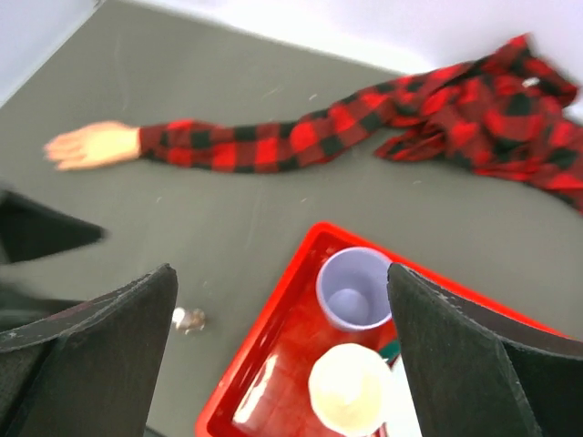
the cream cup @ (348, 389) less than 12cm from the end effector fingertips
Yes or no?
no
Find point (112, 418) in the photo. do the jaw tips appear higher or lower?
higher
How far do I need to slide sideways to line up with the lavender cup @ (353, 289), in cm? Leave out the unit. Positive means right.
8.4
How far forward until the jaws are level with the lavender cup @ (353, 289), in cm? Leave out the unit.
14.5
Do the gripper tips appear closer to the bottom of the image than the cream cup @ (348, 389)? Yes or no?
no
